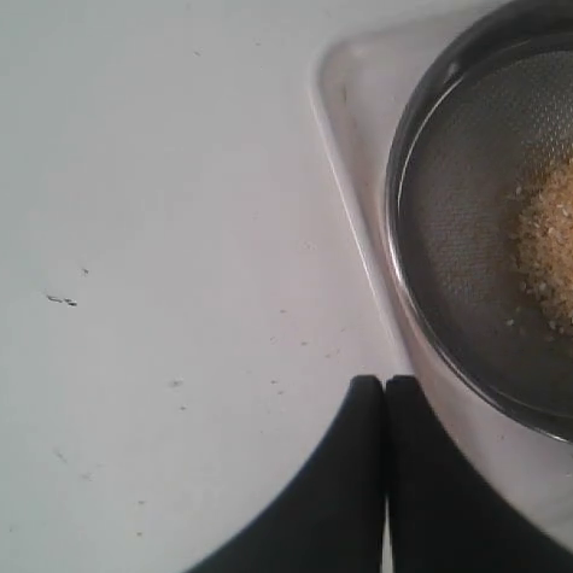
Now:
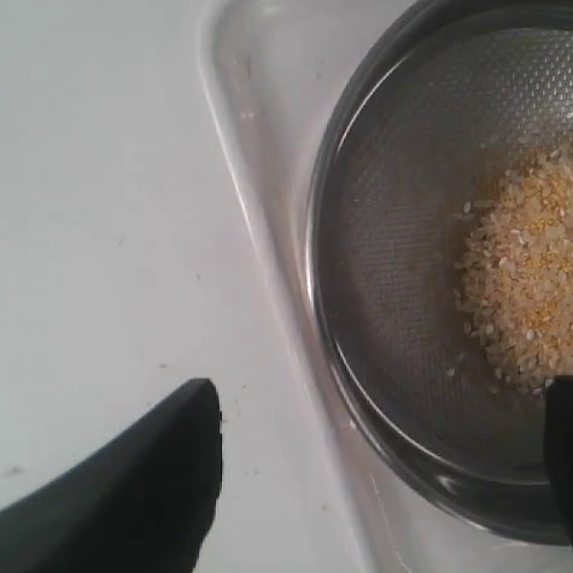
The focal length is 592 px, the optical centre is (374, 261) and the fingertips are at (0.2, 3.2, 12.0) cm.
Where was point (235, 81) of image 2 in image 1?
[334, 103]
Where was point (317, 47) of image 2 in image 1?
[395, 78]
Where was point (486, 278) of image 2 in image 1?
[537, 244]
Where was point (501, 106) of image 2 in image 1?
[543, 112]
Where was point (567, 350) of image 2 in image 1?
out of view
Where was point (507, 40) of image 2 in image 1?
[544, 61]
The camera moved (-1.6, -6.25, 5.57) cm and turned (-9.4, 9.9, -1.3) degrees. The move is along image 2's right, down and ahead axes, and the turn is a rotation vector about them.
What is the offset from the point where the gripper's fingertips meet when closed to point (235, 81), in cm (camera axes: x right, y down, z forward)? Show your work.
Match in image 1: (334, 103)
Lens distortion: small
Without the rotation = (334, 103) rotated by (9.4, -9.9, 1.3) degrees = (228, -15)
Parallax in y = -15 - 81 = -96 px
Pixels from centre = -15 - 261 = -276 px
Depth = (focal length * move down - pixels from centre * move ahead) / parallax = (592 * (-6.25) - (-276) * 5.57) / (-96) = (-3700 - (-1537.32)) / (-96) = -2162.68 / (-96) = 22.5 cm
Right of the camera = (x - centre x) * depth / focal length = (235 - 374) * 22.5 / 592 = -5.3 cm
Down from the camera = (y - centre y) * depth / focal length = (81 - 261) * 22.5 / 592 = -6.8 cm
Offset = (right, down, depth) - fingertips = (-5.3, -6.8, 22.5) - (0.2, 3.2, 12.0) = (-5.5, -10.0, 10.5) cm
Between the fingers? no
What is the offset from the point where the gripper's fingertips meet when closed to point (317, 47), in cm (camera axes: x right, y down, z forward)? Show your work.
Match in image 1: (395, 78)
Lens distortion: small
Without the rotation = (395, 78) rotated by (9.4, -9.9, 1.3) degrees = (296, -38)
Parallax in y = -38 - 47 = -85 px
Pixels from centre = -38 - 261 = -299 px
Depth = (focal length * move down - pixels from centre * move ahead) / parallax = (592 * (-6.25) - (-299) * 5.57) / (-85) = (-3700 - (-1665.43)) / (-85) = -2034.57 / (-85) = 23.9 cm
Right of the camera = (x - centre x) * depth / focal length = (317 - 374) * 23.9 / 592 = -2.3 cm
Down from the camera = (y - centre y) * depth / focal length = (47 - 261) * 23.9 / 592 = -8.6 cm
Offset = (right, down, depth) - fingertips = (-2.3, -8.6, 23.9) - (0.2, 3.2, 12.0) = (-2.5, -11.8, 11.9) cm
Between the fingers? no
